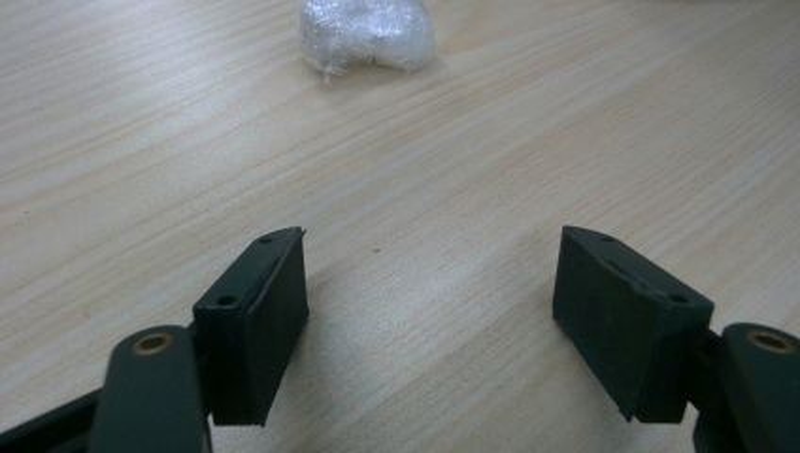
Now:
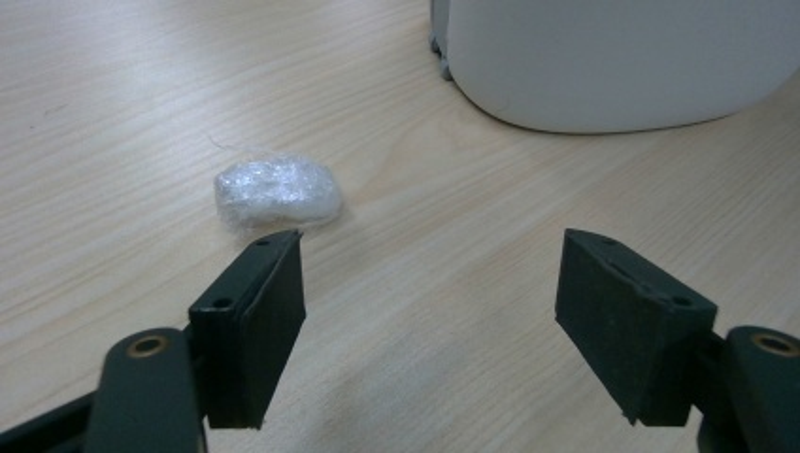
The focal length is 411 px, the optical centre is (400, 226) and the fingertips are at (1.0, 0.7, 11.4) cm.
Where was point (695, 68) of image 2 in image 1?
out of view
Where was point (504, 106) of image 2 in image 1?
out of view
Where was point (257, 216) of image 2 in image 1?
[348, 50]
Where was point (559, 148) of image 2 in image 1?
[663, 6]
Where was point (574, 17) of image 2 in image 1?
out of view
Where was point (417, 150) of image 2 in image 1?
[506, 5]
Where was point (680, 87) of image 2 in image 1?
out of view
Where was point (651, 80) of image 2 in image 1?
out of view
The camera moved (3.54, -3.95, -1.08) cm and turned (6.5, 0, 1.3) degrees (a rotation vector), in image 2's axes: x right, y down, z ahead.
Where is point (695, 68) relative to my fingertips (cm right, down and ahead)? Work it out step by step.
Match in image 1: out of view, so can't triangulate
Depth by eye ≈ 17.0 cm
Right of the camera = (x − centre x) × depth ÷ focal length = (695 − 400) × 17.0 ÷ 411 = 12.2 cm
Down from the camera = (y − centre y) × depth ÷ focal length = (68 − 226) × 17.0 ÷ 411 = -6.5 cm
From the fingertips = (right, down, depth) − fingertips = (12.2, -6.5, 17.0) − (1.0, 0.7, 11.4) = (11.2, -7.2, 5.6) cm
Would the fingertips close on that exact spot? no
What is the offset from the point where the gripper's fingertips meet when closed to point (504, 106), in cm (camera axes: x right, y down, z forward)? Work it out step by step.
Match in image 1: out of view, so can't triangulate
Depth by eye ≈ 20.2 cm
Right of the camera = (x − centre x) × depth ÷ focal length = (504 − 400) × 20.2 ÷ 411 = 5.1 cm
Down from the camera = (y − centre y) × depth ÷ focal length = (106 − 226) × 20.2 ÷ 411 = -5.9 cm
From the fingertips = (right, down, depth) − fingertips = (5.1, -5.9, 20.2) − (1.0, 0.7, 11.4) = (4.1, -6.6, 8.8) cm
Would the fingertips close on that exact spot? no
